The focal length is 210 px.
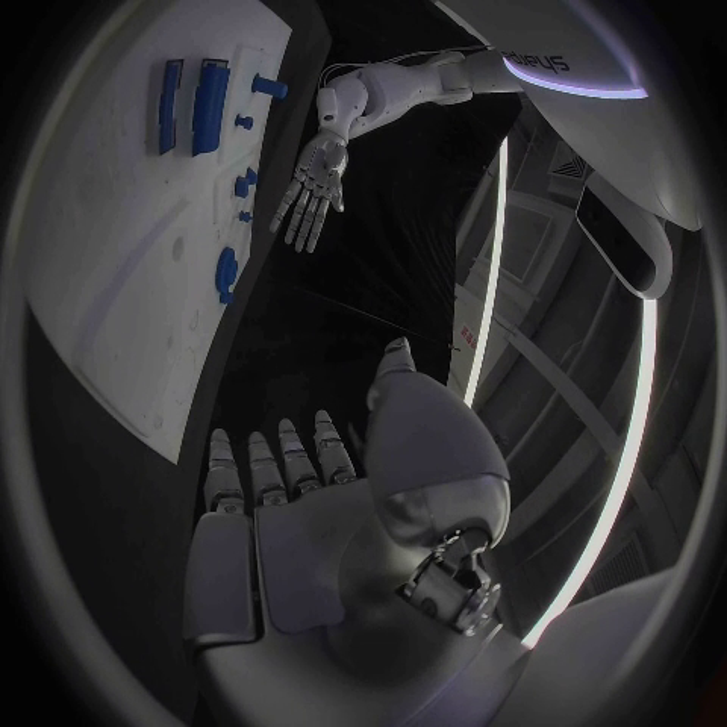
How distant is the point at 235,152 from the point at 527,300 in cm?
303.5

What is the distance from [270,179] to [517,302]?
2.92m

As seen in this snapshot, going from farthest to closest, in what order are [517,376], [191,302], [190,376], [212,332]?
1. [517,376]
2. [212,332]
3. [190,376]
4. [191,302]

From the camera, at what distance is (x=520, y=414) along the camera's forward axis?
235.5 centimetres

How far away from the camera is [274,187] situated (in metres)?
0.51

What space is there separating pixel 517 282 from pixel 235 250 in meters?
3.04

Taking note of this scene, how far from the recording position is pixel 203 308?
0.26m

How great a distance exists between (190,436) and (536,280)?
10.310 ft

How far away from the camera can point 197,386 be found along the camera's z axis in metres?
0.30

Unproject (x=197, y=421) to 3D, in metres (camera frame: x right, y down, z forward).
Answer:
(-0.307, 0.091, 0.316)

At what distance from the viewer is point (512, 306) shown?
2239 mm

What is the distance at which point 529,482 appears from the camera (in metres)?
2.14

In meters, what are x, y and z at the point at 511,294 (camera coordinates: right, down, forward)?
(2.048, -0.729, 2.237)

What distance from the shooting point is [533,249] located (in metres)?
1.84

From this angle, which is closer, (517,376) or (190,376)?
(190,376)

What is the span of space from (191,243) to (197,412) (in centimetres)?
26.3

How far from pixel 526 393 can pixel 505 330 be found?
79.4 centimetres

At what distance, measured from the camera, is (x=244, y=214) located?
0.29 metres

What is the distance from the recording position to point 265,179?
1.338 feet

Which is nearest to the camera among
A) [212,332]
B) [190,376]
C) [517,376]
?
[190,376]

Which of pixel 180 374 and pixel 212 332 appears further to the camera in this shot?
pixel 212 332

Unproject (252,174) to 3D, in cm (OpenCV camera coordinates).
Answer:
(-16.7, -23.7, 24.6)
